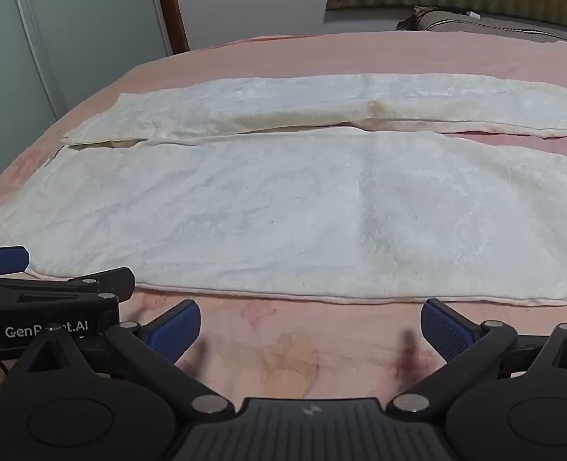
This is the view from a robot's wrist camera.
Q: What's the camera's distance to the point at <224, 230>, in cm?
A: Looks like 22.6 centimetres.
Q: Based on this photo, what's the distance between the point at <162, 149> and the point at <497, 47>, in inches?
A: About 23.4 inches, straight-line.
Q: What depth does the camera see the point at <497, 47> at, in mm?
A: It's roughly 480 millimetres from the lens.
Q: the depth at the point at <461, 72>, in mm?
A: 392 millimetres.
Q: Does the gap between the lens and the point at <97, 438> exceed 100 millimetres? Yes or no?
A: no
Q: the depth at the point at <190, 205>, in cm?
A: I'd say 25.3 centimetres.
